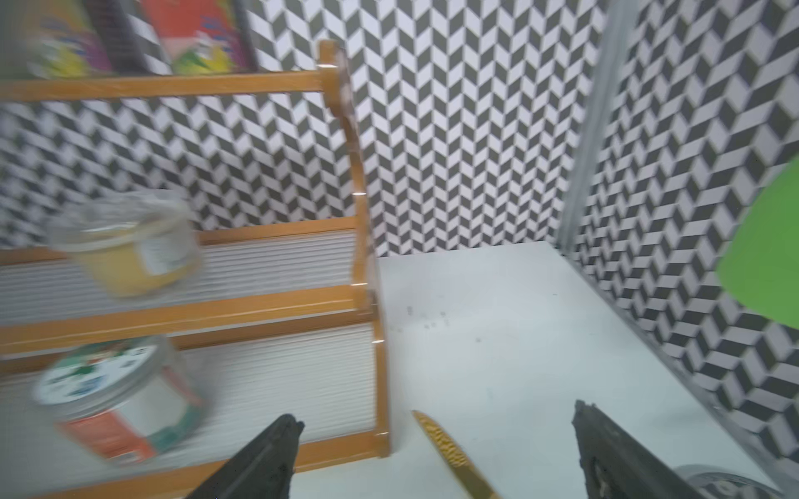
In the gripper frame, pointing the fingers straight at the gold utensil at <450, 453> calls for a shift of 2.8 centimetres right and 20.1 centimetres down.
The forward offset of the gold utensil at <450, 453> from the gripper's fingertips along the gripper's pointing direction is 10.8 centimetres.
